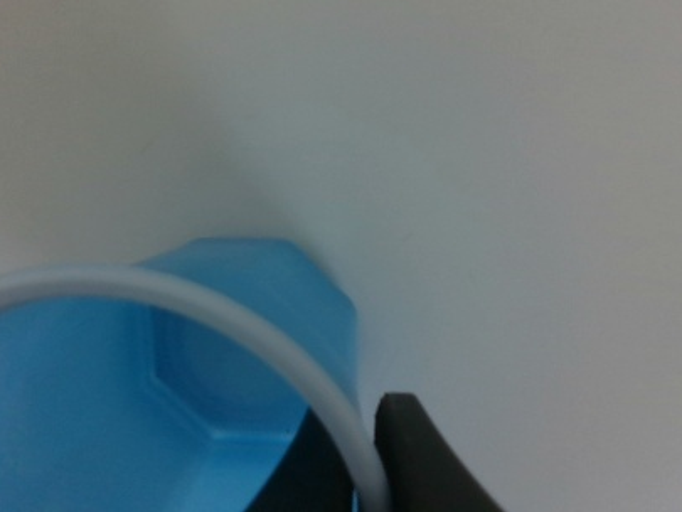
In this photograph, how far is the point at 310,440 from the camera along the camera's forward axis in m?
0.099

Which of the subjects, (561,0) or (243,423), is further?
(243,423)

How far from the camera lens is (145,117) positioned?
148 millimetres

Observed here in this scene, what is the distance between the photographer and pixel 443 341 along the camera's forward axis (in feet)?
0.514

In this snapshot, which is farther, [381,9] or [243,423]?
[243,423]

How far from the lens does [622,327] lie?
0.155m

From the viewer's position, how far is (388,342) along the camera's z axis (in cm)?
15.7

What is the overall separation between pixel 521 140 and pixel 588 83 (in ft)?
0.052

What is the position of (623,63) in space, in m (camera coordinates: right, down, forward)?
(0.052, -0.036, 0.142)

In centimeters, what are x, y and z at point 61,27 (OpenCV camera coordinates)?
(-5.3, -4.4, 14.5)

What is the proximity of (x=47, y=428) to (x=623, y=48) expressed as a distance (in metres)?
0.129

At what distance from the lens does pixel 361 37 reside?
0.143 m

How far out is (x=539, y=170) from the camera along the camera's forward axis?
0.148 m

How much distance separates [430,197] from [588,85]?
3.6 cm

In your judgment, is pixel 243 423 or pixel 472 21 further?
pixel 243 423

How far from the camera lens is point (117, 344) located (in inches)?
6.08

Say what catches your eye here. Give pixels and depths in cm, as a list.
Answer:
- cup (120, 435): 15.3 cm

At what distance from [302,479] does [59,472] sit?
0.246 feet
